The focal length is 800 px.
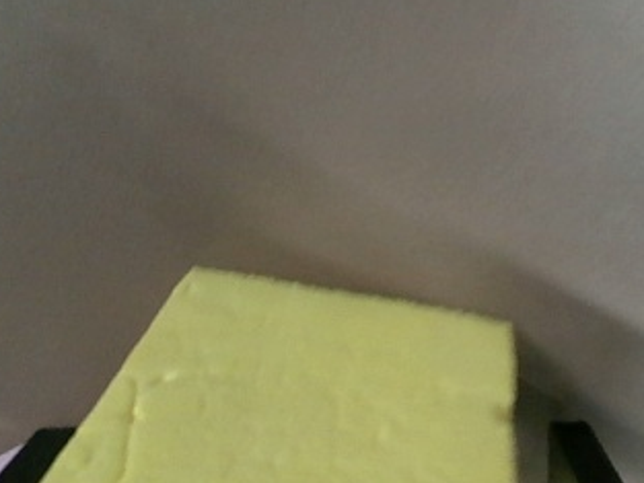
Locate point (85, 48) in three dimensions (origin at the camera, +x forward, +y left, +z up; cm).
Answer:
(12.9, 3.8, 3.2)

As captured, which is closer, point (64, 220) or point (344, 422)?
point (344, 422)

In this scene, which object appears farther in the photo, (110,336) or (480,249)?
(110,336)

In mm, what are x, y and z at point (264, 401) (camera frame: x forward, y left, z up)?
(115, 8, -22)

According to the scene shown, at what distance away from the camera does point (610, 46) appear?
11.2 centimetres

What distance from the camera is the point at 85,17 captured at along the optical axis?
0.414 feet

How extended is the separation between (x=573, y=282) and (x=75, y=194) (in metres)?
0.087

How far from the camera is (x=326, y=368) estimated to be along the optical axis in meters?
0.121

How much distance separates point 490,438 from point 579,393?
38mm

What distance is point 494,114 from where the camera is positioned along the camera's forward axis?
121mm

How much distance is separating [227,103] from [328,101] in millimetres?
17

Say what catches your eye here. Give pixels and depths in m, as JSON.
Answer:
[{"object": "yellow cube", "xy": [301, 449], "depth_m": 0.108}]

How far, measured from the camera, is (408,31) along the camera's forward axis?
117mm

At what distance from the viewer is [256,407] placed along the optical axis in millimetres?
114

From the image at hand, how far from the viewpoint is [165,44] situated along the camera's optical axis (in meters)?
0.126

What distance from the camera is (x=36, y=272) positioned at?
0.152 m

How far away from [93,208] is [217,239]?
0.075 feet
